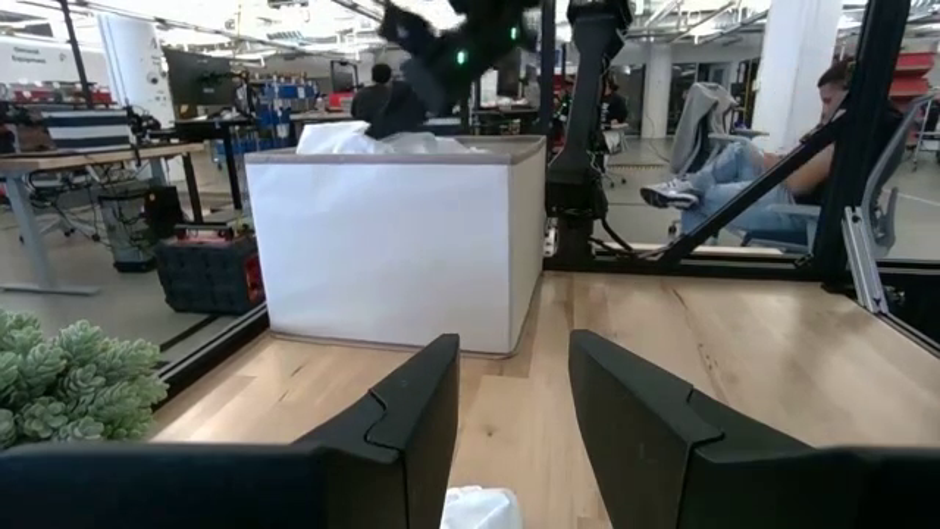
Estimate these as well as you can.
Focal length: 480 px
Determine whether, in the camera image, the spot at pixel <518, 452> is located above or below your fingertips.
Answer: The spot at pixel <518, 452> appears below the fingertips in the camera image.
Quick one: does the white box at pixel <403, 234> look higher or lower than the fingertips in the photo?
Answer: The white box at pixel <403, 234> is higher in the photo.
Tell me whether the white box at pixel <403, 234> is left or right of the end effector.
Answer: Left.
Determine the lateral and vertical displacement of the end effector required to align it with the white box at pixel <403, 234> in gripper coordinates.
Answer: It's 8 cm left and 8 cm down in the gripper's frame.
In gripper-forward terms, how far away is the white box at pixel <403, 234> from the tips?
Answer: Roughly 37 cm ahead of the tips.
